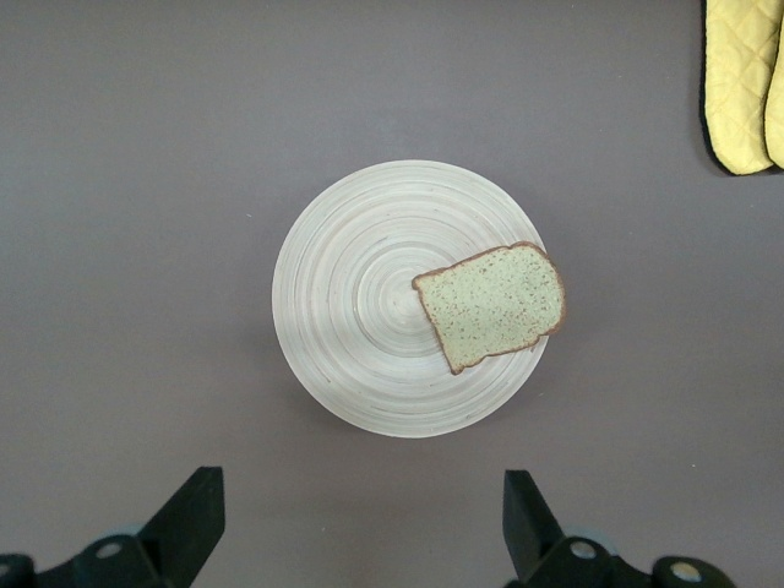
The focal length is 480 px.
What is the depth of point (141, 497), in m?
0.575
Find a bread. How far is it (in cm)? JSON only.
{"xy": [491, 306], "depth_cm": 49.8}
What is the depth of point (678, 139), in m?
0.512
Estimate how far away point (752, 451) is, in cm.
56.4
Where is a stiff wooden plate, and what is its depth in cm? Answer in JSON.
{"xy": [357, 306], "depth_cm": 53.3}
